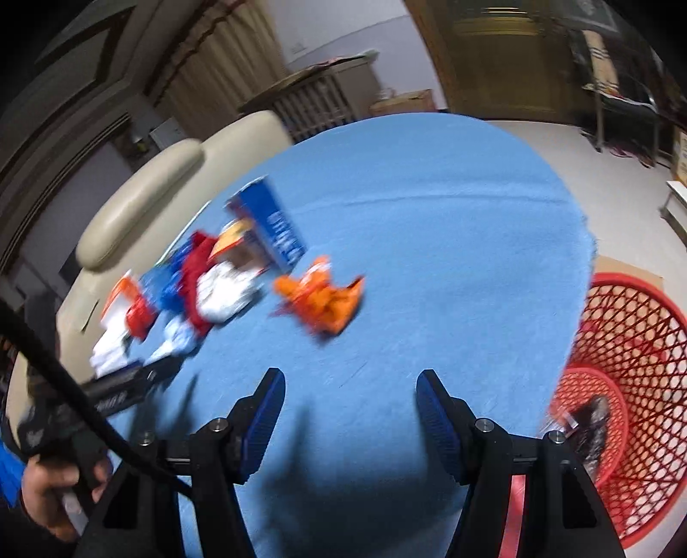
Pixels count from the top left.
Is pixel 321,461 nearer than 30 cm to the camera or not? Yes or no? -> yes
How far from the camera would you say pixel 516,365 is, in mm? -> 119 mm
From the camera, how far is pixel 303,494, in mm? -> 122 mm
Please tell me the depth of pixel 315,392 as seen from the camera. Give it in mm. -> 163 mm
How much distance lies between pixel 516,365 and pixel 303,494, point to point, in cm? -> 14.0 cm
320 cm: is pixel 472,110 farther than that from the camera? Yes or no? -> no
